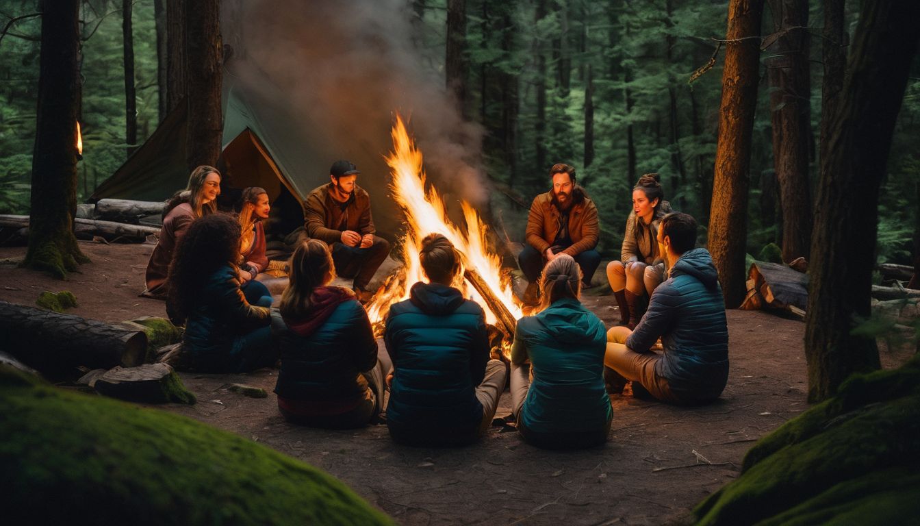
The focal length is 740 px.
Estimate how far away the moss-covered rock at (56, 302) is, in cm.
702.7
